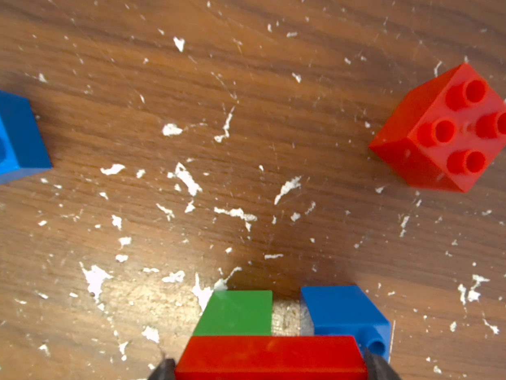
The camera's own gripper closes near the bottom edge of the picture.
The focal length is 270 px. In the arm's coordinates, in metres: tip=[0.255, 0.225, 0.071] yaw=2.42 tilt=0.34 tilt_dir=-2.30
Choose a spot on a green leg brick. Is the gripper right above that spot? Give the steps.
Green leg brick: pixel (238, 312)
Spot straight below the gripper: (264, 376)
Gap right in the image ≈ -0.012 m
Gap up in the image ≈ 0.008 m
Image right, in the arm's axes = (cos(yaw), sin(yaw)) = (cos(2.42), sin(2.42)) = (-0.751, 0.661)
Image up, in the arm's axes = (-sin(yaw), cos(yaw)) = (-0.661, -0.751)
Move = gap right · image right + gap up · image up = -0.012 · (-0.751, 0.661) + 0.008 · (-0.661, -0.751) = (0.004, -0.014) m
Goal = tip + move = (0.255, 0.225) + (0.004, -0.014) = (0.259, 0.211) m
Length of the move = √(0.004² + (-0.014)²) = 0.015 m
Lined up (within 0.02 m)? 0.015 < 0.02, so yes
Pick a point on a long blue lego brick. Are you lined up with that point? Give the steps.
Long blue lego brick: pixel (338, 312)
Spot straight below the gripper: (264, 376)
Gap right in the image ≈ 0.033 m
Gap up in the image ≈ 0.010 m
Image right, in the arm's axes = (cos(yaw), sin(yaw)) = (cos(2.42), sin(2.42)) = (-0.751, 0.661)
Image up, in the arm's axes = (-sin(yaw), cos(yaw)) = (-0.661, -0.751)
Move = gap right · image right + gap up · image up = 0.033 · (-0.751, 0.661) + 0.010 · (-0.661, -0.751) = (-0.031, 0.014) m
Goal = tip + move = (0.255, 0.225) + (-0.031, 0.014) = (0.224, 0.239) m
Length of the move = √((-0.031)² + 0.014²) = 0.034 m
Lined up (within 0.02 m)? 0.034 ≥ 0.02, so no
